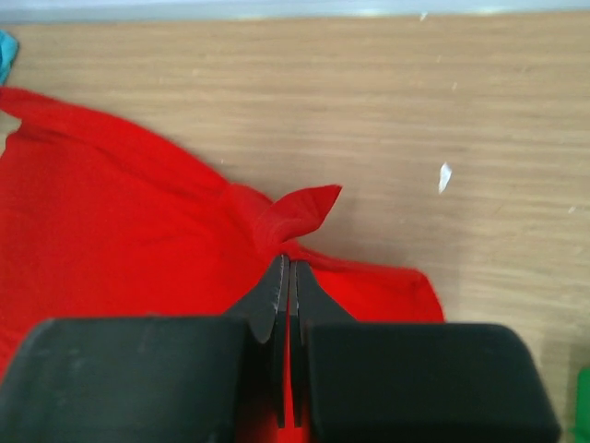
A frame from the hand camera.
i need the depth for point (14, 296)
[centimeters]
43.6
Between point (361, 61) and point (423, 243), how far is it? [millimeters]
214
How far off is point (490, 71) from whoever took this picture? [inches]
14.8
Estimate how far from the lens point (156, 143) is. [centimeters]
42.9
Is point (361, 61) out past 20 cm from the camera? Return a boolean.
True
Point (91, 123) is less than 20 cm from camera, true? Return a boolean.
False
